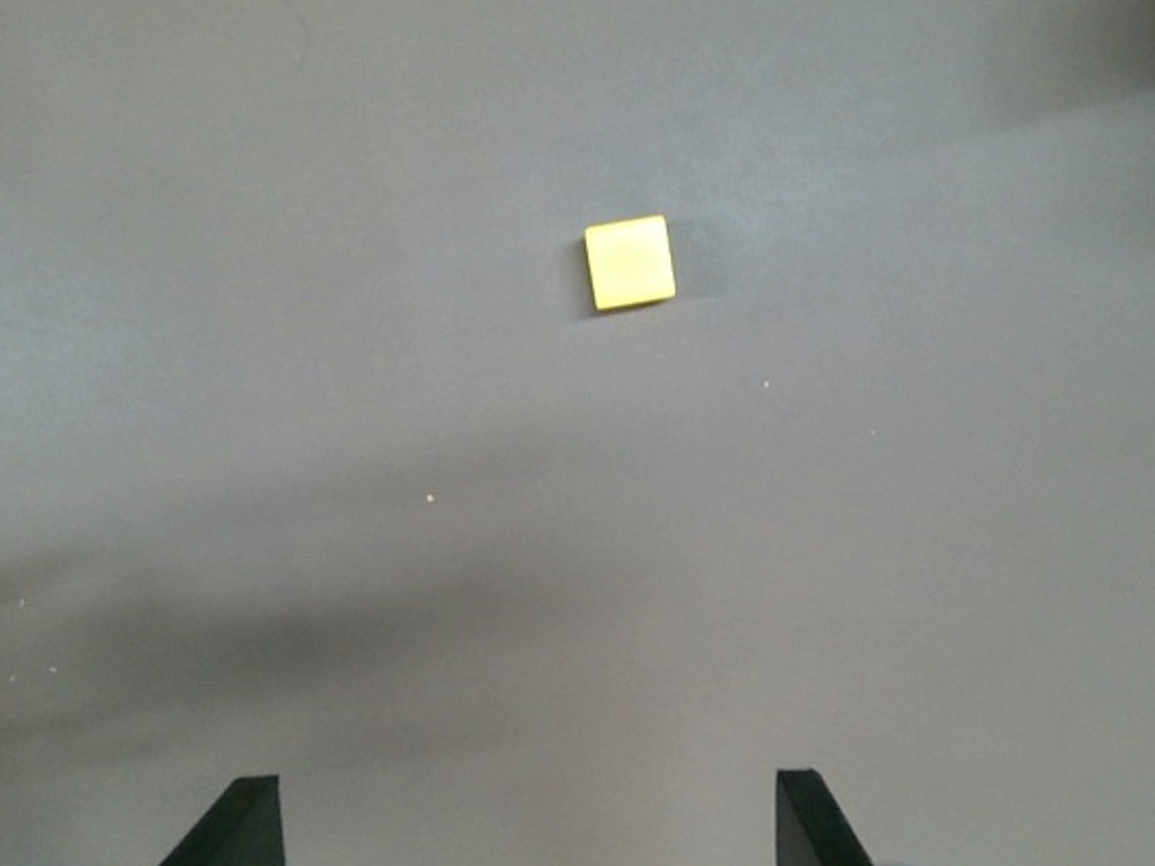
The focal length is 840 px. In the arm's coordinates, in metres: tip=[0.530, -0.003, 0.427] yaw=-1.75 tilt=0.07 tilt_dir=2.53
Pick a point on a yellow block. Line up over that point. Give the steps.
Yellow block: at (630, 252)
Going straight down, the gripper lands at: (582, 457)
Offset right in the image ~ 0.032 m
Offset up in the image ~ 0.134 m
Image right, in the arm's axes = (cos(yaw), sin(yaw)) = (cos(-1.75), sin(-1.75)) = (-0.178, -0.984)
Image up, in the arm's axes = (-sin(yaw), cos(yaw)) = (0.984, -0.178)
Move = offset right * image right + offset up * image up = 0.032 * (-0.178, -0.984) + 0.134 * (0.984, -0.178) = (0.126, -0.055) m
New position = tip + move = (0.530, -0.003) + (0.126, -0.055) = (0.656, -0.058) m
Length of the move = sqrt(0.126**2 + (-0.055)**2) = 0.137 m
Lined up before moving (within 0.02 m)? 0.137 >= 0.02, so no
